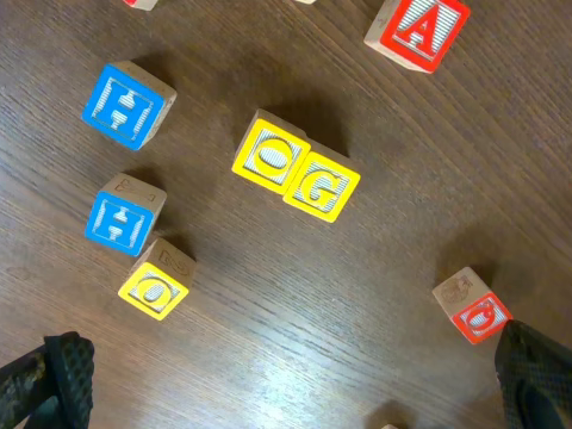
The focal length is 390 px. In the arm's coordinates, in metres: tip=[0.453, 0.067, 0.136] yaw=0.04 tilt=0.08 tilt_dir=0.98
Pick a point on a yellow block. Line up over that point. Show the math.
Yellow block: at (323, 185)
Going straight down, the gripper lands at: (271, 195)
Error right in the image ≈ 0.027 m
Error up in the image ≈ 0.005 m
Image right, in the arm's axes = (cos(yaw), sin(yaw)) = (cos(0.04), sin(0.04)) = (0.999, 0.040)
Image up, in the arm's axes = (-sin(yaw), cos(yaw)) = (-0.040, 0.999)
Move = error right × image right + error up × image up = 0.027 × (0.999, 0.040) + 0.005 × (-0.040, 0.999) = (0.027, 0.006) m
New position = tip + move = (0.453, 0.067) + (0.027, 0.006) = (0.480, 0.073) m
Distance to move = √(0.027² + 0.006²) = 0.028 m
Lined up before the move (within 0.02 m)? 0.028 ≥ 0.02, so no
